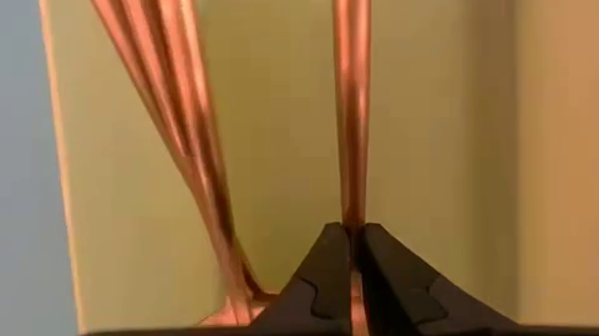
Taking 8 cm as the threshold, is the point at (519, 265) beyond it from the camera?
yes

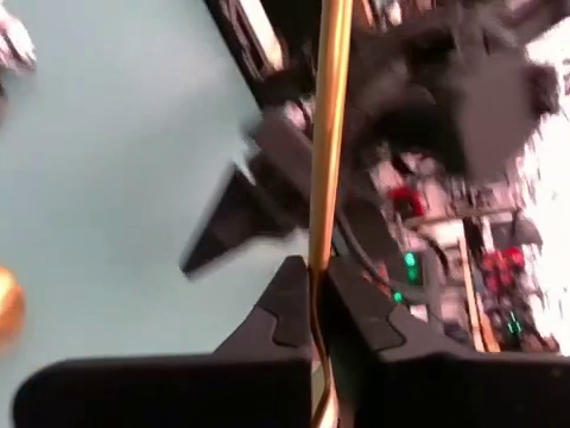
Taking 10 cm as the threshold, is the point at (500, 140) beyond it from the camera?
yes

